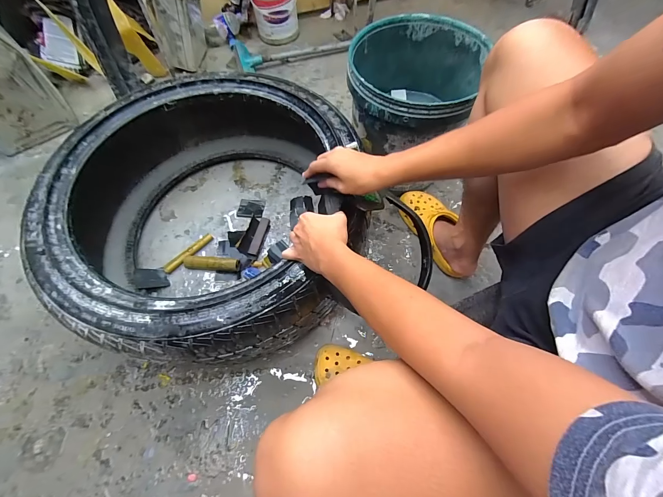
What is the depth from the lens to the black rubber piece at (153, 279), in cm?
72.4
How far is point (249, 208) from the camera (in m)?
0.832
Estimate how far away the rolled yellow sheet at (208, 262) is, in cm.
74.8
